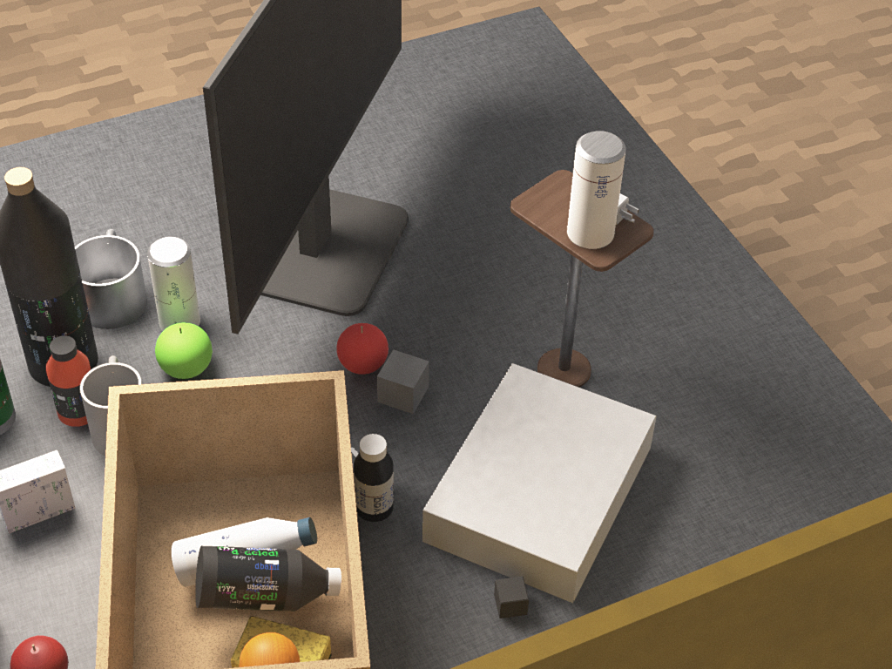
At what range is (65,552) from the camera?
1.762m

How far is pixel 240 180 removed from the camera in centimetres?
169.9

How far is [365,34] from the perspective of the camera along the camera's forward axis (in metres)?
2.014

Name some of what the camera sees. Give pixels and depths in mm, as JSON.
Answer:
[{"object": "mug", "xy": [108, 267], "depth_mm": 2042}, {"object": "can", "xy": [596, 189], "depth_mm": 1663}]

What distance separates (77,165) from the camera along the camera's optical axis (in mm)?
2217

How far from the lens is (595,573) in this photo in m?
1.757

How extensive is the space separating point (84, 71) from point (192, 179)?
139.5 cm

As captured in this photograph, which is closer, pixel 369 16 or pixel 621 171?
pixel 621 171

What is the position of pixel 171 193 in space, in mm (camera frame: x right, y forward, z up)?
(-388, 2179, 199)

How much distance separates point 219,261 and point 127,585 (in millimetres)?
566

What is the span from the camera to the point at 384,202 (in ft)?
7.090

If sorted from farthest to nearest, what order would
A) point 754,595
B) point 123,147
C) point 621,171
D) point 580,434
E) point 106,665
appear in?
point 123,147, point 580,434, point 621,171, point 106,665, point 754,595

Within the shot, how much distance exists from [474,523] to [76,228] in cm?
76.3

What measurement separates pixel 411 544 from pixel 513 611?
0.491 feet

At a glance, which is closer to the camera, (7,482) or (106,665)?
(106,665)

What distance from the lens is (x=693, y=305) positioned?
205.0 cm

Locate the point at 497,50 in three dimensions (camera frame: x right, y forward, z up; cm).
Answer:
(8.1, 242.2, 44.6)

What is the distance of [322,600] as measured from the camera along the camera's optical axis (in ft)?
5.649
